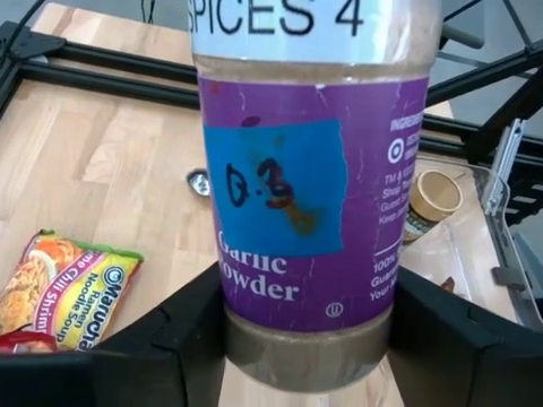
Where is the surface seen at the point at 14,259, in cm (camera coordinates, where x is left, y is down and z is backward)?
(27.8, 6.1, -38.7)

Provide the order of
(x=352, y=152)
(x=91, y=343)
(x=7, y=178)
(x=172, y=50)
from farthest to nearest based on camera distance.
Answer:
1. (x=172, y=50)
2. (x=7, y=178)
3. (x=91, y=343)
4. (x=352, y=152)

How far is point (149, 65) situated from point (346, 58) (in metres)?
0.57

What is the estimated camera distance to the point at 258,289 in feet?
0.25

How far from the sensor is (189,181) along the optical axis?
1.587ft

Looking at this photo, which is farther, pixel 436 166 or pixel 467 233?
pixel 436 166

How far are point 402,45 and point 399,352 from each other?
0.07 metres

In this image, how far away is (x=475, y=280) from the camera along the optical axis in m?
0.52

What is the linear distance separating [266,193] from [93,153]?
18.75 inches

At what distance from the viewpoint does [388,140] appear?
0.07 meters

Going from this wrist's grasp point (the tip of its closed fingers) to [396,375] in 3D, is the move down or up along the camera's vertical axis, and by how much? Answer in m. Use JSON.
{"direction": "down", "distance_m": 0.021}

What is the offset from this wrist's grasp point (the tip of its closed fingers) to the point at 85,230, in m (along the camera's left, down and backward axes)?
(0.226, 0.011, -0.313)

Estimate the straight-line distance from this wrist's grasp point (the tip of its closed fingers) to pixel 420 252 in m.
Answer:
0.46

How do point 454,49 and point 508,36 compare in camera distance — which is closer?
point 454,49

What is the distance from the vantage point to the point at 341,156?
0.06 m

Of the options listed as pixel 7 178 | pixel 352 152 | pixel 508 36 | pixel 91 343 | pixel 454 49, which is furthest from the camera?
pixel 508 36

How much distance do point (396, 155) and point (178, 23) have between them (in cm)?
221.5

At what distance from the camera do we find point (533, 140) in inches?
26.81

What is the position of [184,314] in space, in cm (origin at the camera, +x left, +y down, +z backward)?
(1.7, 2.2, -7.0)

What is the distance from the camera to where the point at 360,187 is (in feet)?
0.22

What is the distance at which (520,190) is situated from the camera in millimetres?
699

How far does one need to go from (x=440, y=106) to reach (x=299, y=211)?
2.363 feet

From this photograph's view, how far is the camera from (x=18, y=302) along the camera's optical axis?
33.9 centimetres

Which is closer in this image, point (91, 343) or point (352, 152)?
point (352, 152)

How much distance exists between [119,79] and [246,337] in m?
0.54

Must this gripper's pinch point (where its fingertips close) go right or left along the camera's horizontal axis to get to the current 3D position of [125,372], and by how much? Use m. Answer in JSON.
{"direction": "left", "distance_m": 0.025}

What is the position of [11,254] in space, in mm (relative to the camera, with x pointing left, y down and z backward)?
(282, 56, -389)
